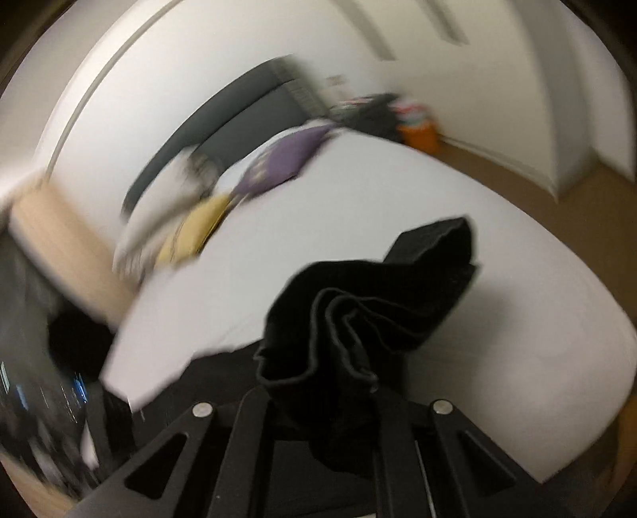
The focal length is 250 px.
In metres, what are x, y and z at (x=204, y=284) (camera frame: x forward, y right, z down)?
(0.647, -0.320, 0.024)

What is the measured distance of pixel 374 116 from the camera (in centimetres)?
147.2

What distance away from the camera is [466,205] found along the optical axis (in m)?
0.29

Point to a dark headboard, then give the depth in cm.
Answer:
(238, 100), 146.4 cm

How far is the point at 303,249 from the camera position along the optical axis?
45.3 centimetres

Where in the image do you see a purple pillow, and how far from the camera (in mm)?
(286,159), 831 mm

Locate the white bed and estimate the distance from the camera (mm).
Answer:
(498, 258), 214 mm

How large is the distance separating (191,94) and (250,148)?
0.77 meters

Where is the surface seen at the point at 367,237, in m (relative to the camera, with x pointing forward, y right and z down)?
(0.370, 0.077, -0.059)

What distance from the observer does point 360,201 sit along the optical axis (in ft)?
1.50

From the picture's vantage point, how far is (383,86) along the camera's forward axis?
5.618ft

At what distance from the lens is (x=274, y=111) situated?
1.58 m

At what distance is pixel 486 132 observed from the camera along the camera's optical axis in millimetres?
1029

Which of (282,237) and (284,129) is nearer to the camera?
(282,237)

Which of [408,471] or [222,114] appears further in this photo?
[222,114]

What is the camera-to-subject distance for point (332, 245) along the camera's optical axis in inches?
16.07

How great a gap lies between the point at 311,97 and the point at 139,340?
1.99 metres

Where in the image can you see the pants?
(358, 303)

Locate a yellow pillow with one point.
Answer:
(194, 226)

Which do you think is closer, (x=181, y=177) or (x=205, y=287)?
(x=205, y=287)

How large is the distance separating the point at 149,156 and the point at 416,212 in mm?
2268

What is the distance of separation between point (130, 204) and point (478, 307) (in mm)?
2514
